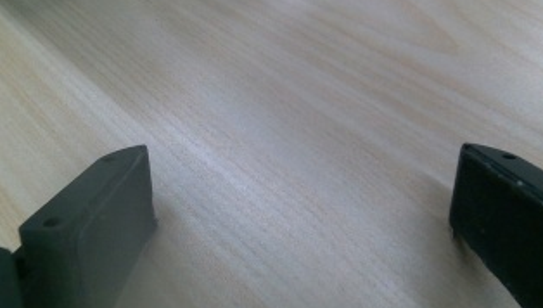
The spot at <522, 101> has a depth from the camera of sixteen centimetres.
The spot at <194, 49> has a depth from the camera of eighteen centimetres.
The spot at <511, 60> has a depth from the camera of seventeen centimetres.
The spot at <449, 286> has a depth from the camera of thirteen centimetres.
